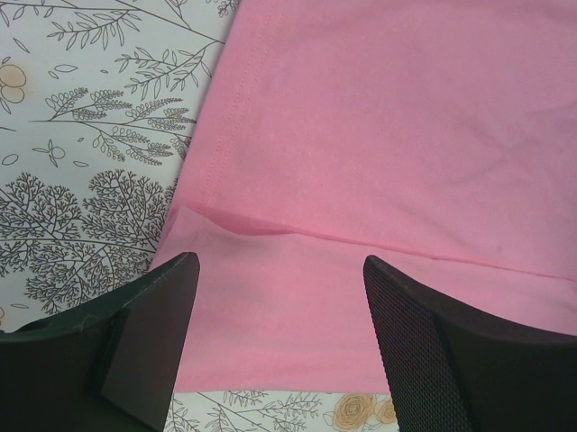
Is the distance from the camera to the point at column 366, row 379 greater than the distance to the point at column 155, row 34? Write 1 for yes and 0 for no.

1

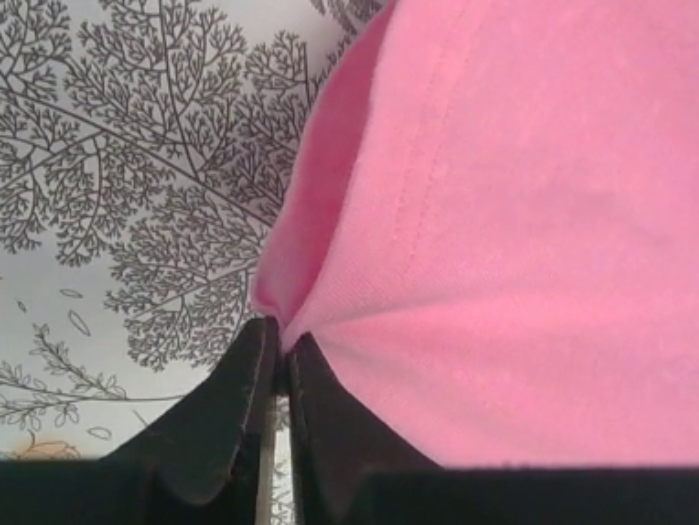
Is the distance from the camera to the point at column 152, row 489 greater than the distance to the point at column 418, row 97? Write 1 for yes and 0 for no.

0

